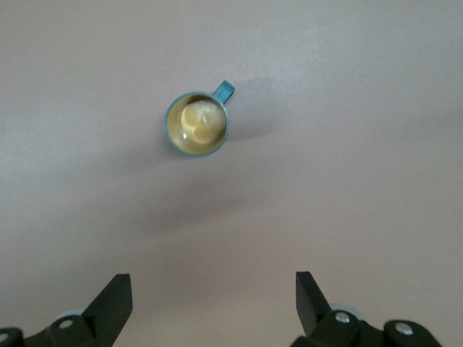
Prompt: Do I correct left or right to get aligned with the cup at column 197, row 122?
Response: Left

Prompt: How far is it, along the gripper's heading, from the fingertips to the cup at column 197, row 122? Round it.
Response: 0.30m

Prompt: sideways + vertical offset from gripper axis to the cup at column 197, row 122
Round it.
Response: Left: 0.04m, up: 0.11m

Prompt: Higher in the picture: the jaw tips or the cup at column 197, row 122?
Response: The cup at column 197, row 122

